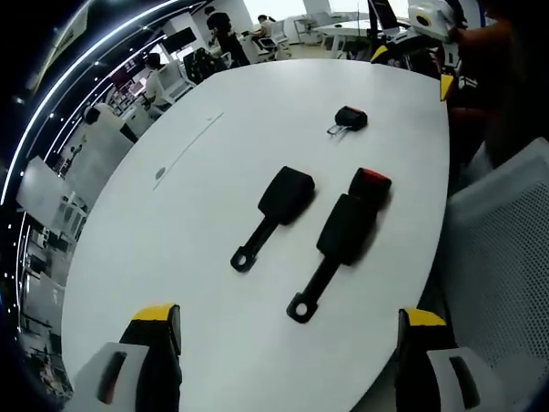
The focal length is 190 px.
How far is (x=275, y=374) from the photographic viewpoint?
0.540 feet

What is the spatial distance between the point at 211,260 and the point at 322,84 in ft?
1.649

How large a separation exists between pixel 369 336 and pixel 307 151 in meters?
0.290

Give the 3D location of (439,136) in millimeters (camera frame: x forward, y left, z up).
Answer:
(249, -308, 140)

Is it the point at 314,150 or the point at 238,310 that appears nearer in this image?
the point at 238,310

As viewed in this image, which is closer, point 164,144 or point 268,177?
point 268,177

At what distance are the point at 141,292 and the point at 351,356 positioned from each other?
0.379m

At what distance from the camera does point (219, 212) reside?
31.4 cm

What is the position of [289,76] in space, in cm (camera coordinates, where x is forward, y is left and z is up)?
(53.5, -4.3, 43.2)

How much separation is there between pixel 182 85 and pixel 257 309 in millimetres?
2801

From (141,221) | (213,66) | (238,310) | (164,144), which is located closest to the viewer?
(238,310)

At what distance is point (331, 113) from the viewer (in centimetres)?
35.8

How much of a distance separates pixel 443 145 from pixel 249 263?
38.9cm

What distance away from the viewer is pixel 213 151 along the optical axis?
1.369 feet

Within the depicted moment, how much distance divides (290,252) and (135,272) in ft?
1.139

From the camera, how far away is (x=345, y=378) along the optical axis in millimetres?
138

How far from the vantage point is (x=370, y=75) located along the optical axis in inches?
16.61

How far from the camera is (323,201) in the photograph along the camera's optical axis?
261mm

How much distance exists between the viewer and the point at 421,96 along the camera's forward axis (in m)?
0.321

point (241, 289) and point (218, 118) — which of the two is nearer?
point (241, 289)

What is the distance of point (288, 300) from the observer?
210 mm

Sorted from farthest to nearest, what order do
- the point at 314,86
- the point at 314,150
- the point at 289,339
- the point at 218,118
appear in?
the point at 218,118
the point at 314,86
the point at 314,150
the point at 289,339

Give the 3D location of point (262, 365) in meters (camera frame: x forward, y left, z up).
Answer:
(0.174, 0.019, -0.192)
